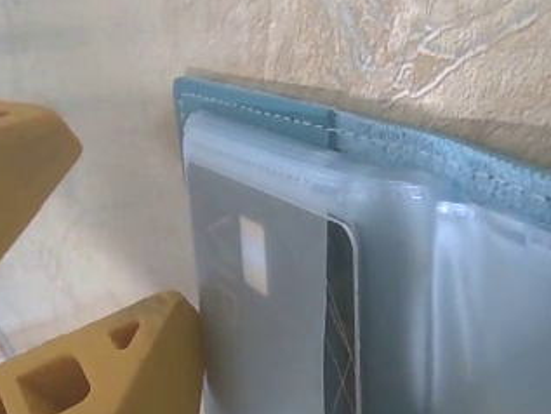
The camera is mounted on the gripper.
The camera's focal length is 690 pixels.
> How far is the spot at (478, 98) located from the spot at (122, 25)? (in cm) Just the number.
11.8
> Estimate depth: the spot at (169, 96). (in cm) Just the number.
15.6
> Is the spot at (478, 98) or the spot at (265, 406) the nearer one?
spot at (478, 98)
